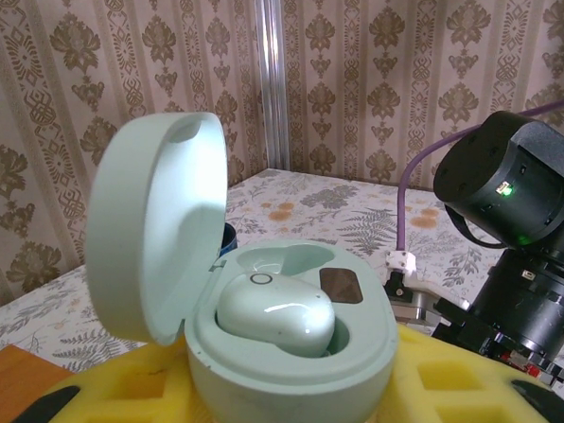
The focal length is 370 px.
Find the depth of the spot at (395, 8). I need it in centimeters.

66.3 centimeters

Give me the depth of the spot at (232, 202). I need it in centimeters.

71.2 centimeters

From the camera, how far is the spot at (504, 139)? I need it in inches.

8.3 inches

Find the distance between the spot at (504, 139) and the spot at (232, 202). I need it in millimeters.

550 millimeters

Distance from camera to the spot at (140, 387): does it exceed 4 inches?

no

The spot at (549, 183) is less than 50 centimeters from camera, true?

yes

